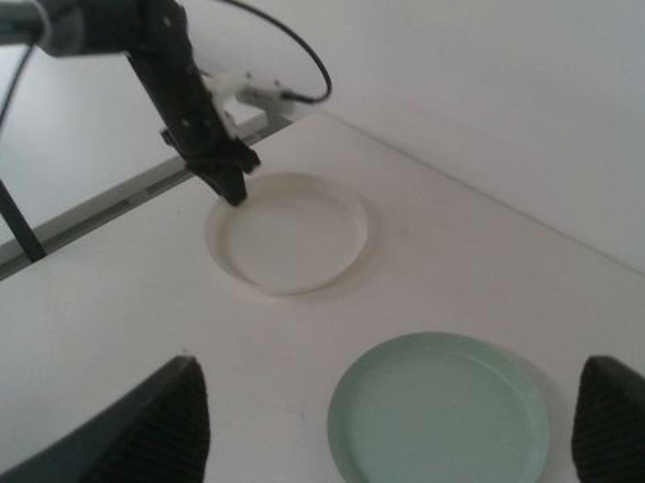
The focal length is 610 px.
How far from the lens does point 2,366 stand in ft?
2.047

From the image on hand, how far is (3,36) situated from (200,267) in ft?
1.028

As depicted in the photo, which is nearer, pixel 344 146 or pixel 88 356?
pixel 88 356

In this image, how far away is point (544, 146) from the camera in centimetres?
62.7

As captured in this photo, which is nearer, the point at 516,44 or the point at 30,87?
the point at 516,44

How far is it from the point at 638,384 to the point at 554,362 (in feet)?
1.614

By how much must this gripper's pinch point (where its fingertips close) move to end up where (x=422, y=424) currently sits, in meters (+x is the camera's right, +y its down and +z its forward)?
(0.073, 0.127, 0.404)

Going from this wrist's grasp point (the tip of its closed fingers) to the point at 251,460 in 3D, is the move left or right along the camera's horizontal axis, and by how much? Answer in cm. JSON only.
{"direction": "left", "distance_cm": 7.4}

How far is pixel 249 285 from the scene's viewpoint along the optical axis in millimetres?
656

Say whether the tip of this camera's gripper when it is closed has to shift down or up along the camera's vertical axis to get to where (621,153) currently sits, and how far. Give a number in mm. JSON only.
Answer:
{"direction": "up", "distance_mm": 114}

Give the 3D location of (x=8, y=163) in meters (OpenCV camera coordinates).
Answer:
(-0.436, -0.110, 0.882)

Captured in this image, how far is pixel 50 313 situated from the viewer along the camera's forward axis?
2.195 ft

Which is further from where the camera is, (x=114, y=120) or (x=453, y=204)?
(x=114, y=120)

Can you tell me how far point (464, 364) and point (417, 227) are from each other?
196mm

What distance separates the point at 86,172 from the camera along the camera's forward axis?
846 mm

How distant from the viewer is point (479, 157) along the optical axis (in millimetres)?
714

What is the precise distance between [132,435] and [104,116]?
935 mm

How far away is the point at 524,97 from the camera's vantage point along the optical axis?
614mm

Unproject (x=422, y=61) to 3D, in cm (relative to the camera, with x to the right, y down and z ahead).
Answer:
(11.6, -21.0, 70.2)

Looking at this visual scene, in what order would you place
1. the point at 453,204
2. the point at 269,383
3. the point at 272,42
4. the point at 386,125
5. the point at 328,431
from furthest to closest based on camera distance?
the point at 272,42, the point at 386,125, the point at 453,204, the point at 269,383, the point at 328,431

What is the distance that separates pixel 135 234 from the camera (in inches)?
29.37

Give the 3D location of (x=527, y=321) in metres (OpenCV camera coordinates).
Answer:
(0.203, 0.079, 0.593)

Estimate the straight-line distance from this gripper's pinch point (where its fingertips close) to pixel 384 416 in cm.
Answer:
43.3

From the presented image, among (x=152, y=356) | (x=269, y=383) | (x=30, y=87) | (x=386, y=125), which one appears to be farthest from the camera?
(x=30, y=87)

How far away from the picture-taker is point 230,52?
1.047m

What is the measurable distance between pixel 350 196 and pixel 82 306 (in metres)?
0.321

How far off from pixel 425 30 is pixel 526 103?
0.144m
